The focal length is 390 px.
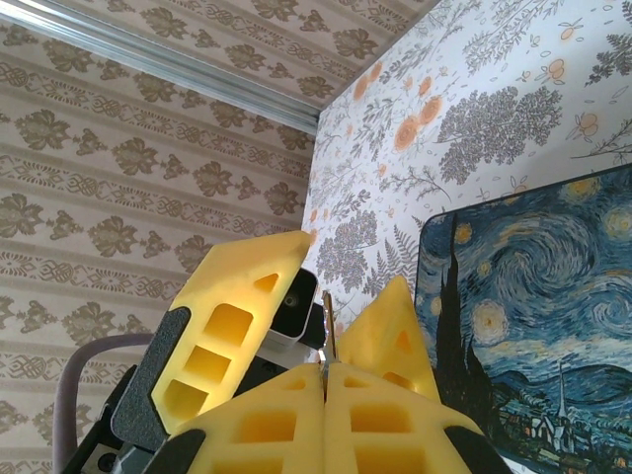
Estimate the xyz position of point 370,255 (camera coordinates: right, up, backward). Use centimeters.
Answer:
(6.1, -2.2, -45.6)

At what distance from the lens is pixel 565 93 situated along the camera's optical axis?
0.273 m

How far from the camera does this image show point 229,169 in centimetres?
72.8

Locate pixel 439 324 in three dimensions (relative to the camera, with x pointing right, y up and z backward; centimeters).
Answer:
(7.2, -5.2, -23.0)

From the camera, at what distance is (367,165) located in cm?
51.2

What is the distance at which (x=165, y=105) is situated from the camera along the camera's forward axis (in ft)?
2.264

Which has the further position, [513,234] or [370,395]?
[513,234]

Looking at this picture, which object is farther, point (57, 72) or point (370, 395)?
point (57, 72)

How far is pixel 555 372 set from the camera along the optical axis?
0.163 m

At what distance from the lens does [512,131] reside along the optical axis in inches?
12.12

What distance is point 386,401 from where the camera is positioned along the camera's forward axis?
0.235 feet

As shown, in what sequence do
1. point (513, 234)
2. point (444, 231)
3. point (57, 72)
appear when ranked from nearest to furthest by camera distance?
point (513, 234), point (444, 231), point (57, 72)

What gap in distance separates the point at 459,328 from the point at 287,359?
0.319ft

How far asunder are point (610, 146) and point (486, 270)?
120 mm

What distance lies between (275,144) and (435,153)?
1.468 feet

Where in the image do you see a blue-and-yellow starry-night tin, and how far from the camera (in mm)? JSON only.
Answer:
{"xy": [533, 326], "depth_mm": 176}

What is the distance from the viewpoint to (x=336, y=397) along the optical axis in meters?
0.073

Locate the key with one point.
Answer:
[328,334]

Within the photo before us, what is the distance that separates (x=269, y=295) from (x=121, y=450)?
62 mm
